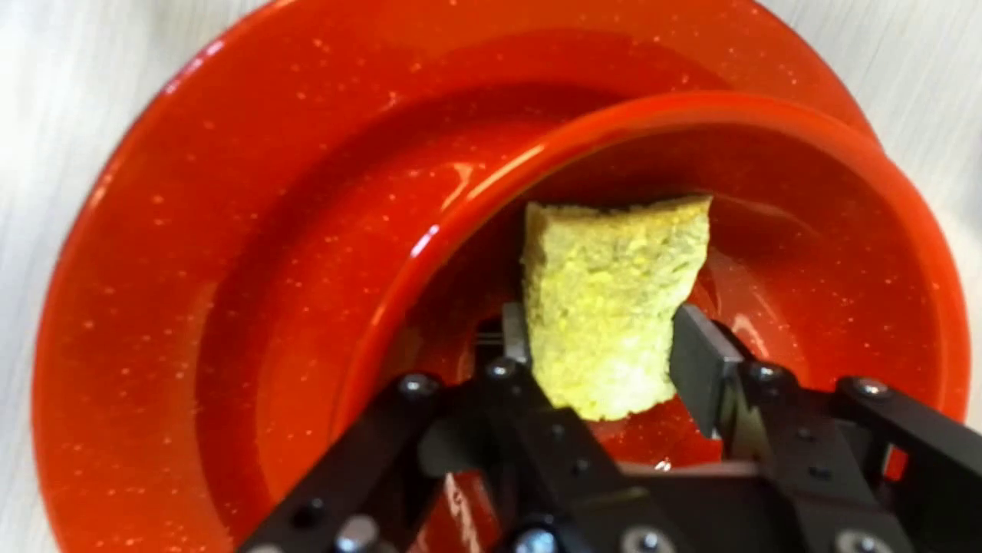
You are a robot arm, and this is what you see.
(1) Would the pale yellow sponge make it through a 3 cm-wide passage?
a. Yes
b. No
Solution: b
